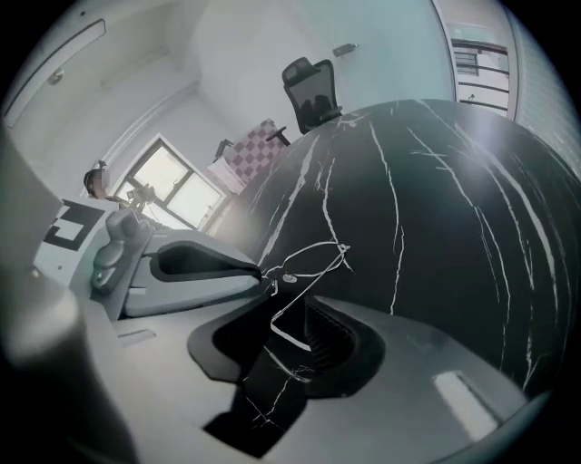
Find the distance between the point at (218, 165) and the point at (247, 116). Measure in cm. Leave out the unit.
134.9
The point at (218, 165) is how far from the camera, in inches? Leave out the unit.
47.8
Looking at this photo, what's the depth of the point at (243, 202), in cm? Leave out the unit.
34.8
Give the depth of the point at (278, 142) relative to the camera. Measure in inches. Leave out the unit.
50.4
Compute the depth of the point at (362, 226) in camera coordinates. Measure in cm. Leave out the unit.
13.8
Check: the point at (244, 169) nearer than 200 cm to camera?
yes
